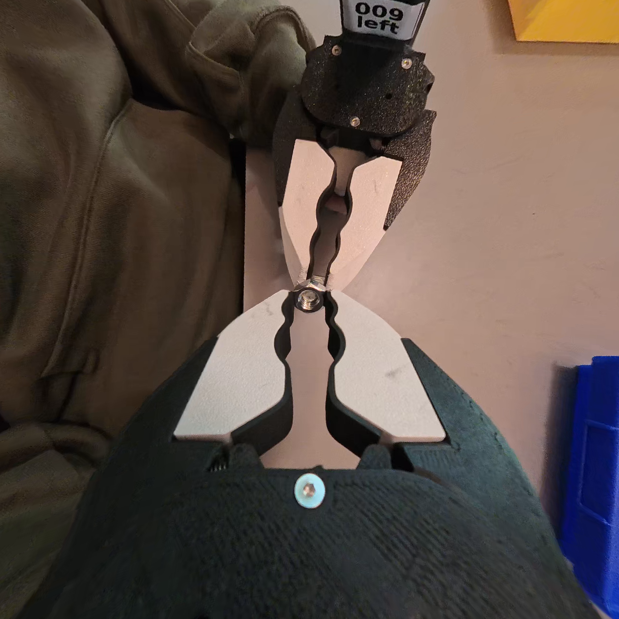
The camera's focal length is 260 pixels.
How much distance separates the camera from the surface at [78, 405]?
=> Roughly 8.4 in
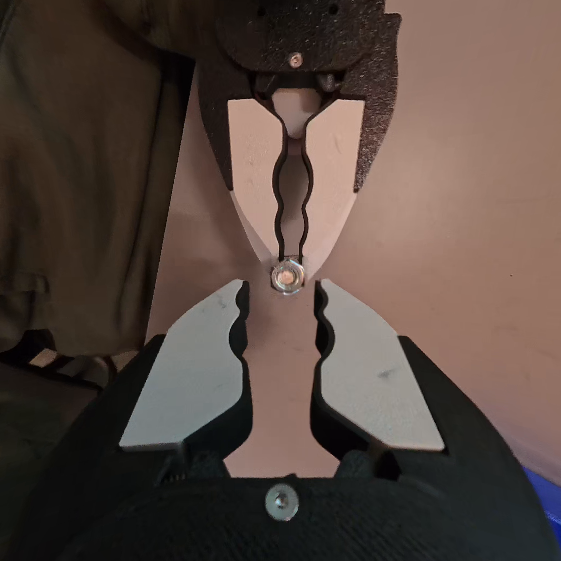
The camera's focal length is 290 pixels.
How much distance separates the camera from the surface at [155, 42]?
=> Roughly 8.7 in
